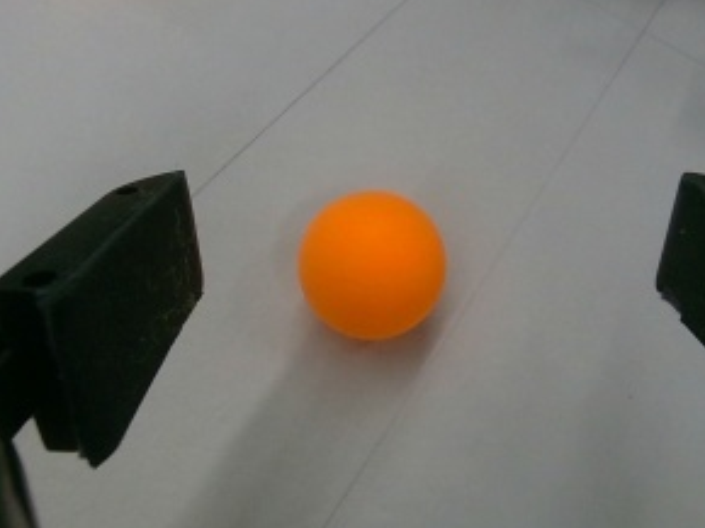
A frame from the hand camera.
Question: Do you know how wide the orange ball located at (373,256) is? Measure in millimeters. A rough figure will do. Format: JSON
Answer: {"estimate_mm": 37}

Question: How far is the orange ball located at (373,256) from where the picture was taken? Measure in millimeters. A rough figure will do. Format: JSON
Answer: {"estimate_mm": 128}

